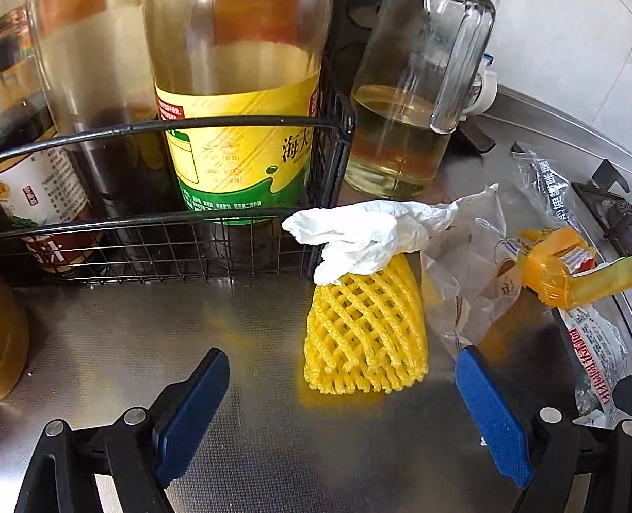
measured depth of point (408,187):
215 millimeters
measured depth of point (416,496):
109 millimeters
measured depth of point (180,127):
92 millimeters
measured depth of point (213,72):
86 millimeters
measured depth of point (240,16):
72 millimeters
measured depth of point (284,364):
144 millimeters
